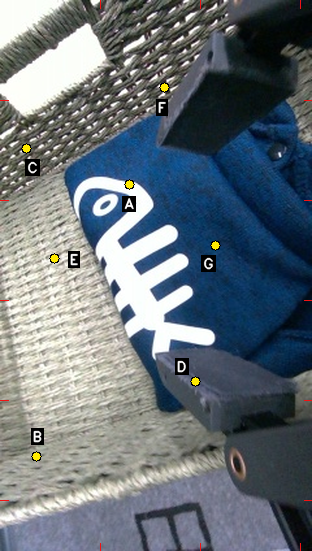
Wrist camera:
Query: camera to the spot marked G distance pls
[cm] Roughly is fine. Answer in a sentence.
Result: The distance between the lens and the spot marked G is 18 cm.
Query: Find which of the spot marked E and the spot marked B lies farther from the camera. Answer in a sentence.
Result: Ranking the spot marked E and the spot marked B by depth, the farther comes out as the spot marked E.
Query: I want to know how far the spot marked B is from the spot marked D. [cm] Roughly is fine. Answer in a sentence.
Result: In the real scene, the spot marked B and the spot marked D are separated by 20 cm, point to point.
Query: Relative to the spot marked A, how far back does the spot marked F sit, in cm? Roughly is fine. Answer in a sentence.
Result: Compared with the spot marked A, the spot marked F is farther from the lens by 5 cm.
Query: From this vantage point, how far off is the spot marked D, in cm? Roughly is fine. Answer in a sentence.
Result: The camera sees the spot marked D at a depth of 7 cm.
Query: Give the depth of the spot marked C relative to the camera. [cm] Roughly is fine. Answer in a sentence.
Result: The camera sees the spot marked C at a depth of 26 cm.
